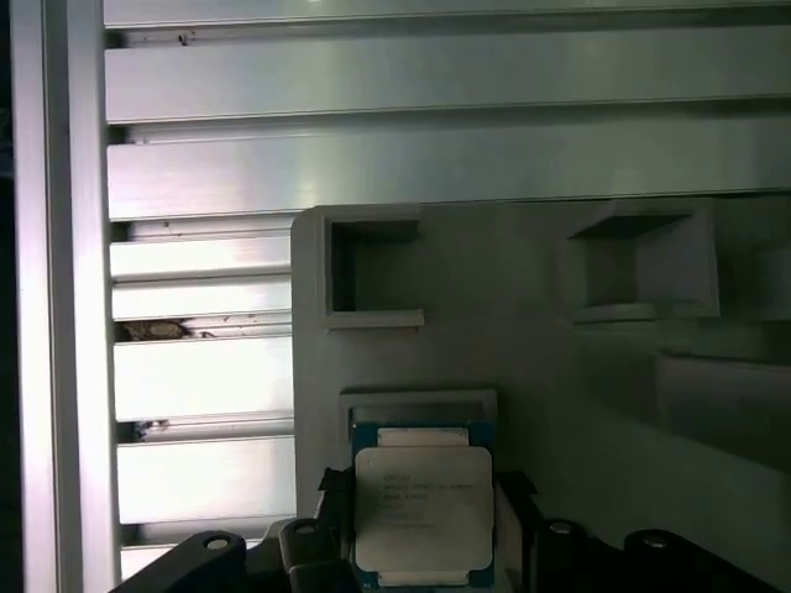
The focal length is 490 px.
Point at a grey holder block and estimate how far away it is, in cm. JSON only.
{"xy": [644, 253], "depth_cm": 18.4}
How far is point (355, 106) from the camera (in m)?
0.20
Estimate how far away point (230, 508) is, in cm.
19.1
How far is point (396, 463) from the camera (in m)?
0.15
